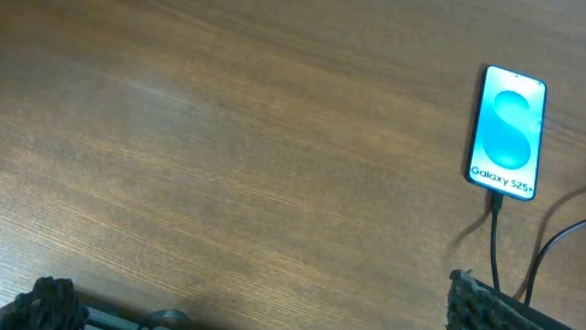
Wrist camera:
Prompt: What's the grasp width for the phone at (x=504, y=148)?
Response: 7.6 centimetres.

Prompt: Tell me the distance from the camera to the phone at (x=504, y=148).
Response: 43.4 centimetres.

